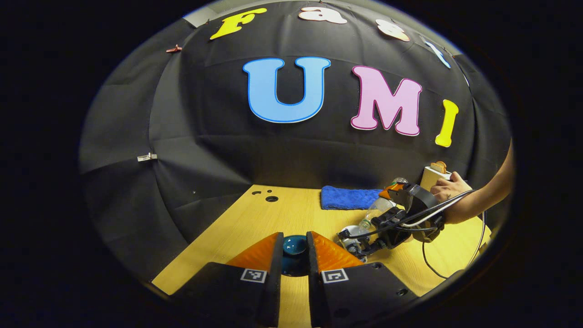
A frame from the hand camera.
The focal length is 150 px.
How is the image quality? Fisheye distortion with dark, black edges
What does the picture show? A fisheye view of a gripper with orange fingers over a wooden table, with a blue towel, a person's arm beside another device, and colourful letters on a black backdrop.
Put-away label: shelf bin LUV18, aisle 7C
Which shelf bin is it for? Bin LUV18
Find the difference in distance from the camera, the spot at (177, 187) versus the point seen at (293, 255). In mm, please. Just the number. 419
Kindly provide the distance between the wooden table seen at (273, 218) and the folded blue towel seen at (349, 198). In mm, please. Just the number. 319
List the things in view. A gripper, a small teal object, a wooden table, a blue towel, a hand and arm, a dark device with cables, and colourful letters on black cloth.
